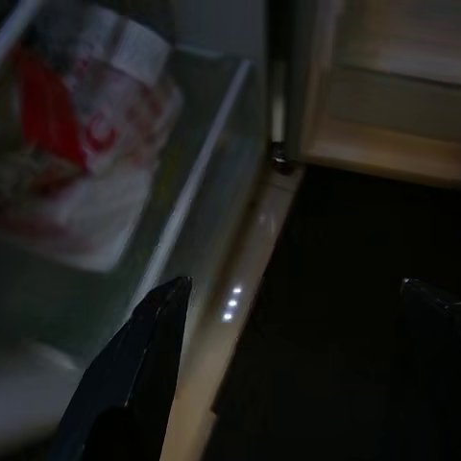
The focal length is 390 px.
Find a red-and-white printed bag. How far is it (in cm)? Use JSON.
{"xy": [51, 144], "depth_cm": 37.0}
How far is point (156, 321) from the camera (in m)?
0.08
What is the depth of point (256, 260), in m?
0.76
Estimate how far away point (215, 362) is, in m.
0.70
